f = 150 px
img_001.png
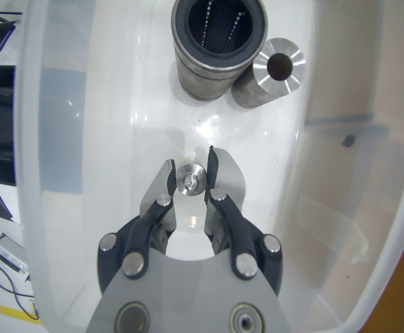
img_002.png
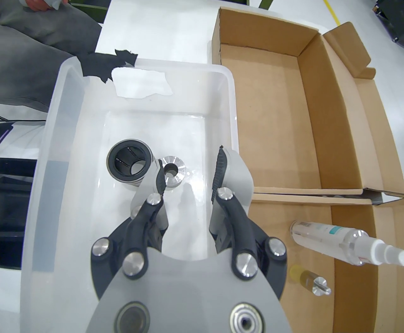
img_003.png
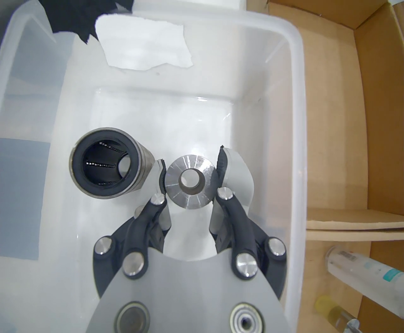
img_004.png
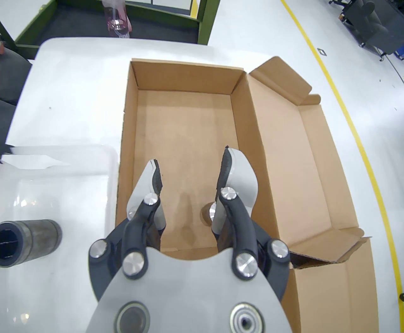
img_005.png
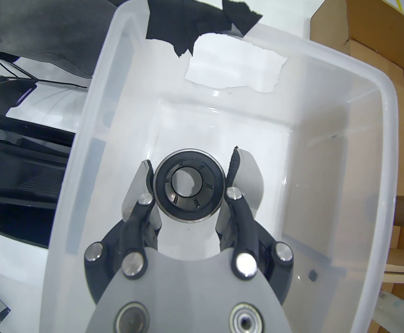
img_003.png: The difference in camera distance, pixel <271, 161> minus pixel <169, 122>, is -71 millimetres.
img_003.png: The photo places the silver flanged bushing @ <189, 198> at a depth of 109 millimetres.
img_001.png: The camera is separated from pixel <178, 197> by 165 millimetres.
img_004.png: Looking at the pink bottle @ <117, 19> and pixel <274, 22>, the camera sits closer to the pink bottle @ <117, 19>.
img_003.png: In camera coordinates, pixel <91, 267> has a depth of 164 millimetres.
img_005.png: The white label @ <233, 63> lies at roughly 113 millimetres from the camera.
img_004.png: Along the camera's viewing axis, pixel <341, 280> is 253 millimetres out.
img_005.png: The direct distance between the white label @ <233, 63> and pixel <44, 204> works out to 610 millimetres.
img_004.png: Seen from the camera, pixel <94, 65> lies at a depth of 318 millimetres.
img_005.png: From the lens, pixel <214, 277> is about 54 millimetres away.
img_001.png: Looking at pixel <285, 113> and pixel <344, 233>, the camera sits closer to pixel <344, 233>.
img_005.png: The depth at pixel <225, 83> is 138 millimetres.
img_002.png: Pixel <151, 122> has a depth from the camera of 259 millimetres.
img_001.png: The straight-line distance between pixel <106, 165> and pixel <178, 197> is 81 millimetres.
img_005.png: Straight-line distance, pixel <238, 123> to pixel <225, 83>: 58 millimetres.
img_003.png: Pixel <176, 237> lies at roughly 176 millimetres from the camera.
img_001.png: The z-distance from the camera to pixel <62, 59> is 134 millimetres.
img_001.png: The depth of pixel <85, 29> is 129 millimetres.
